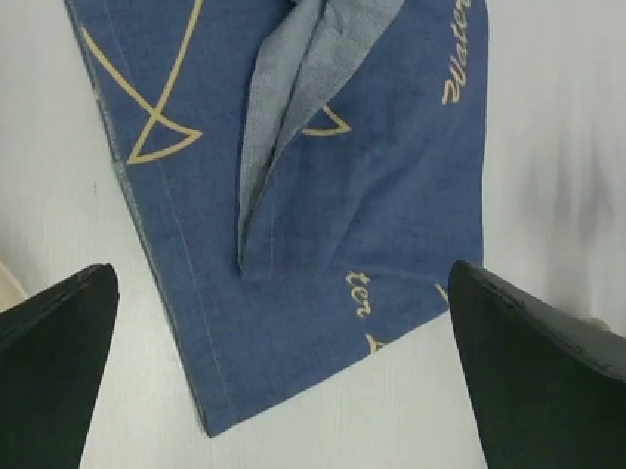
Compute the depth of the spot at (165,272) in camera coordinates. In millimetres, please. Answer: Close to 358 millimetres.
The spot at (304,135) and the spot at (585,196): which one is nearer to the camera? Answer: The spot at (304,135) is in front.
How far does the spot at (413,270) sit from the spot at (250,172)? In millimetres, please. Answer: Looks like 164 millimetres.
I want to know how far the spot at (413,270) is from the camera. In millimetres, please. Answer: That's 471 millimetres.
